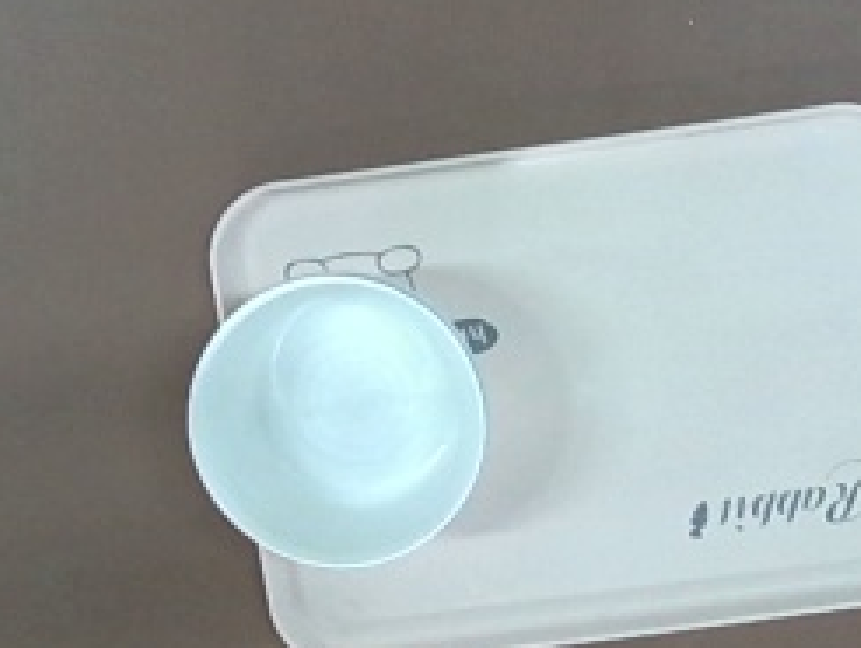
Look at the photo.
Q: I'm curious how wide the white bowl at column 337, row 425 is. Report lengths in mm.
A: Around 119 mm across.
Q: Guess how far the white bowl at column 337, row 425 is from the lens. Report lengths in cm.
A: Roughly 58.2 cm from the viewpoint.
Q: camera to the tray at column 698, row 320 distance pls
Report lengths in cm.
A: I'd estimate 58.6 cm.
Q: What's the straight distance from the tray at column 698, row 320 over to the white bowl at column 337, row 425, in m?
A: About 0.161 m.
